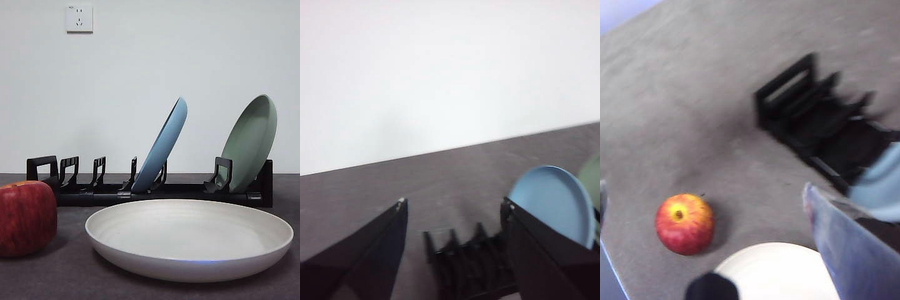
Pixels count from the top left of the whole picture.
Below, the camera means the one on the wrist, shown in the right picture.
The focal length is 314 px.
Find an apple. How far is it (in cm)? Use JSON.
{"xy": [685, 223], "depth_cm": 37.6}
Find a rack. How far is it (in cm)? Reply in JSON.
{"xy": [821, 123], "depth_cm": 46.8}
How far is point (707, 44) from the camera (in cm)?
65.2
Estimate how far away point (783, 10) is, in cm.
67.0
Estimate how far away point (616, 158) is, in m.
0.527
